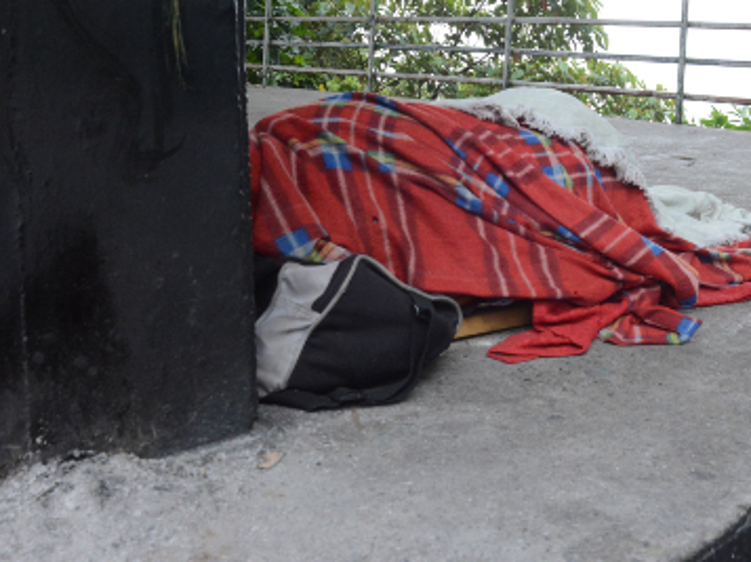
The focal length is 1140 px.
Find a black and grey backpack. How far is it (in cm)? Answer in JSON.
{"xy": [343, 333], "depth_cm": 241.0}
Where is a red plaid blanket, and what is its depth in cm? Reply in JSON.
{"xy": [510, 228], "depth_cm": 279.3}
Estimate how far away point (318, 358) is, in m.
2.39
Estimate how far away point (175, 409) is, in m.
2.23
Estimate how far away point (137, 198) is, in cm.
218.8
